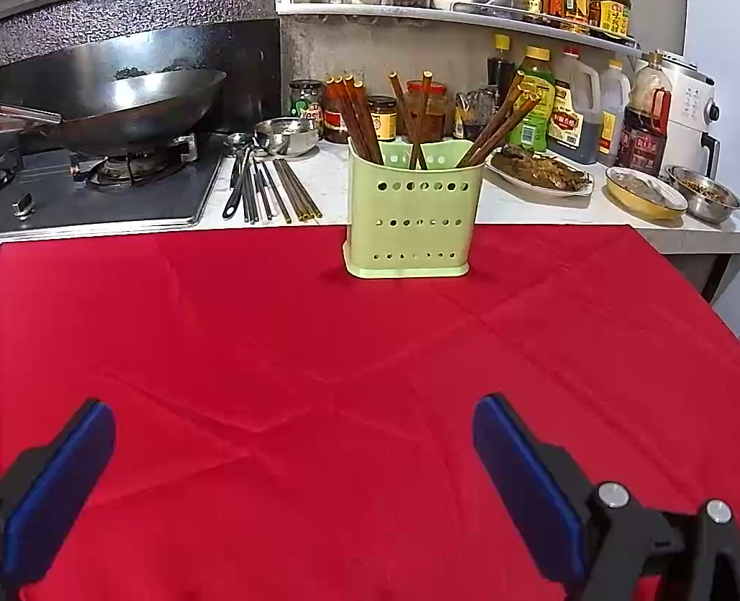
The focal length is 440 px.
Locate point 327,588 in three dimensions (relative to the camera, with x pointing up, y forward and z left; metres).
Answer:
(-0.175, 0.228, 0.018)

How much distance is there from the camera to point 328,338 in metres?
0.406

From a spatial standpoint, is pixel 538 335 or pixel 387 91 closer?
pixel 538 335

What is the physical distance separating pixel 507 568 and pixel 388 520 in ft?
0.294

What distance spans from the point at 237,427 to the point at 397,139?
0.775m

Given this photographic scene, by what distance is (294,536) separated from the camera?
0.254 metres

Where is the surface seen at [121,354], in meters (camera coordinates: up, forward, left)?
(-0.053, 0.360, 0.226)

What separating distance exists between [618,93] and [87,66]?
1210mm

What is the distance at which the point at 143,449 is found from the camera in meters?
0.287

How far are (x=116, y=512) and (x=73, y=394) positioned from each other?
128mm

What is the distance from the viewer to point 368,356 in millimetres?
392

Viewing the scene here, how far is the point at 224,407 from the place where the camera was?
330 mm

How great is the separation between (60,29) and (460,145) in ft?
2.869

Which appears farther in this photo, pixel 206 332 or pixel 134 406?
pixel 206 332

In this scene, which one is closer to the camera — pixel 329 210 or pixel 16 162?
pixel 329 210

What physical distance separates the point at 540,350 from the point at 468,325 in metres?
0.078

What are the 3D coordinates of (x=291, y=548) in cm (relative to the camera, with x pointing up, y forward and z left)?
(-15.8, 24.7, 4.4)

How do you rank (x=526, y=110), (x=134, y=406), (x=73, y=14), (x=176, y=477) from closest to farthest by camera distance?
(x=176, y=477), (x=134, y=406), (x=526, y=110), (x=73, y=14)

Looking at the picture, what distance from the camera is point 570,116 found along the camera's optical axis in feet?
2.894

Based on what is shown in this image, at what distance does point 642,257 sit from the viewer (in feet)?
1.894

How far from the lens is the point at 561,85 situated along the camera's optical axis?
86.2 cm

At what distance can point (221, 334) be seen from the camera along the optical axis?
15.58 inches

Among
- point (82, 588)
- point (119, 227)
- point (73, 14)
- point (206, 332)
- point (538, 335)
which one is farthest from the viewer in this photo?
point (73, 14)
